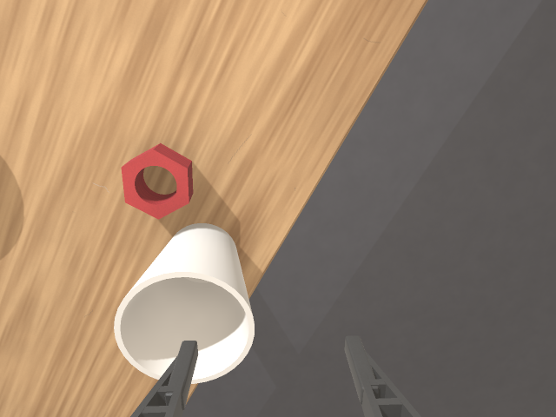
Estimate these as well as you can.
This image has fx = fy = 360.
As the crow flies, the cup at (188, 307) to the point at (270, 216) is 8.2 centimetres.
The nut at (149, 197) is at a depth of 23.0 centimetres.
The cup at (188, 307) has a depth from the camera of 24.1 centimetres.
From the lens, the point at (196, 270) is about 17.4 centimetres away.
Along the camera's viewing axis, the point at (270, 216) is 25.5 centimetres out.
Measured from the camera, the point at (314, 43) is 21.7 centimetres away.
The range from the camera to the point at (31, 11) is 19.9 centimetres.
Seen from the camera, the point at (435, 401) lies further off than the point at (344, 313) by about 17.7 centimetres.
